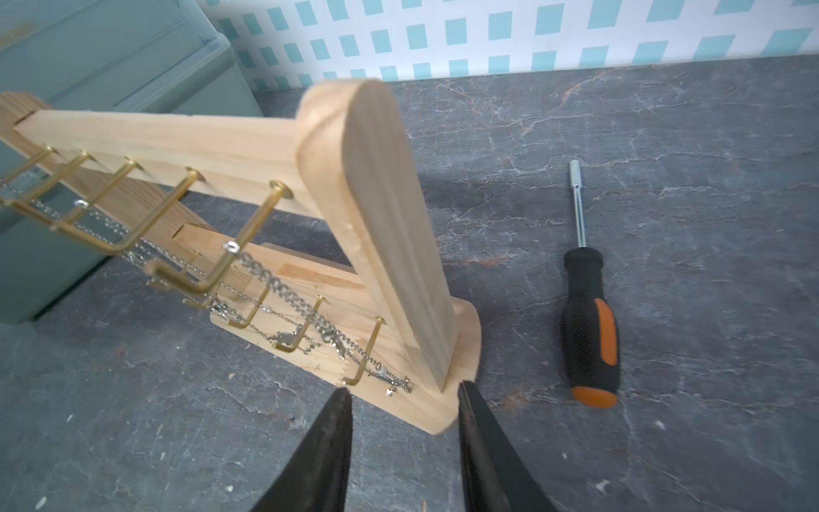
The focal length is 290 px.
Left/right offset of the screwdriver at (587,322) with respect to the end effector? (Unit: millimetres)
Answer: right: 113
Could you estimate how far the screwdriver is from the camera? (Unit: millimetres)
Answer: 177
